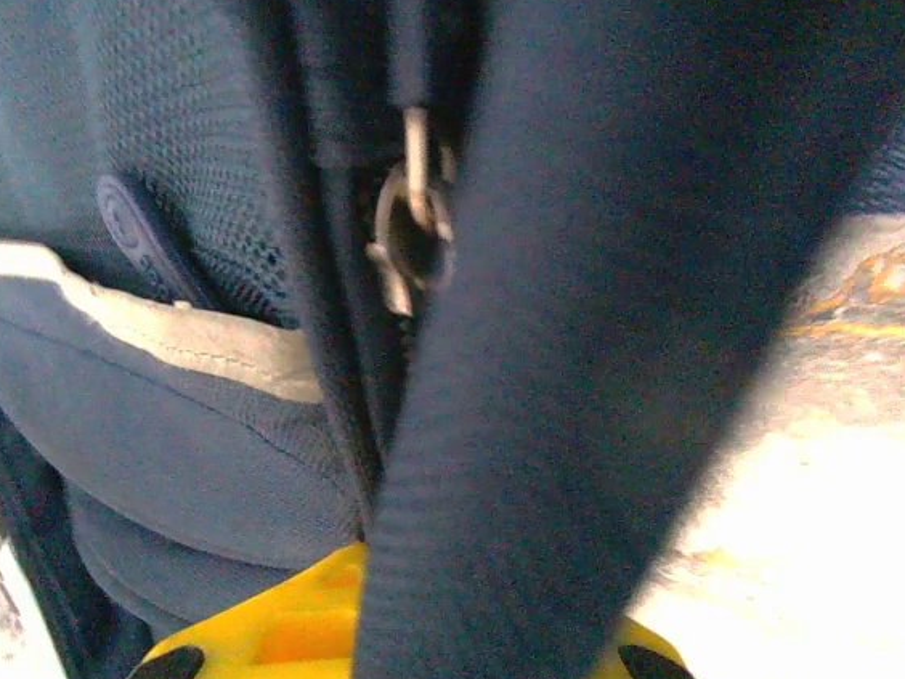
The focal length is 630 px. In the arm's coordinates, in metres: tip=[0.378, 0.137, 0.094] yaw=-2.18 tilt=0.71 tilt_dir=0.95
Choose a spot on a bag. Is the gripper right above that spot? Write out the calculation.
Bag: pixel (576, 321)
Going straight down, the gripper lands at: (617, 382)
Error right in the picture ≈ 0.017 m (measured parallel to the ground, though from here the point appears left of the landing spot)
Error up in the picture ≈ 0.042 m
Picture right, in the arm's axes = (cos(yaw), sin(yaw)) = (cos(-2.18), sin(-2.18)) = (-0.572, -0.820)
Picture up, in the arm's axes = (-sin(yaw), cos(yaw)) = (0.820, -0.572)
Move = error right × picture right + error up × picture up = 0.017 × (-0.572, -0.820) + 0.042 × (0.820, -0.572) = (0.025, -0.038) m
Goal = tip + move = (0.378, 0.137) + (0.025, -0.038) = (0.403, 0.099) m
Length of the move = √(0.025² + (-0.038)²) = 0.045 m
Lined up (within 0.02 m)? 0.045 ≥ 0.02, so no
